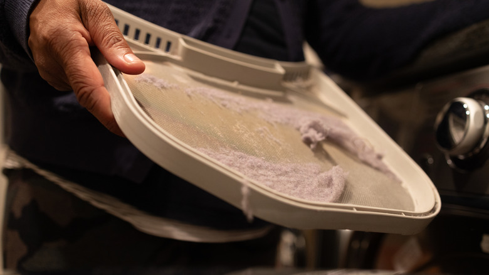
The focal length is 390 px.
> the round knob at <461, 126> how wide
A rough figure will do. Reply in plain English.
It's about 64 millimetres across.
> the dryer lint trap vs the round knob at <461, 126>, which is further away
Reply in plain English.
The round knob is more distant.
